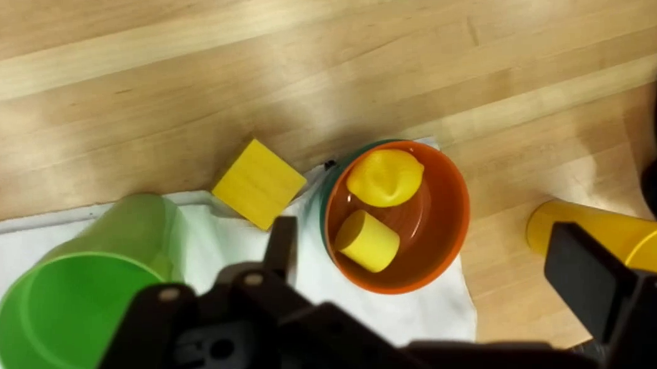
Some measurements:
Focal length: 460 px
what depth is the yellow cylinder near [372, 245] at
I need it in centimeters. ~35.9 cm
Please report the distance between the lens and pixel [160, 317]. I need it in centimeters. ~9.8 cm
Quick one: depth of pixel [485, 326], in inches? ~18.3 in
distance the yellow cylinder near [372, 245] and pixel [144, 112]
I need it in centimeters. ~20.7 cm
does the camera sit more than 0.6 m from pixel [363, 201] nope
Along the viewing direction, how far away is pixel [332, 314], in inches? ~3.7 in
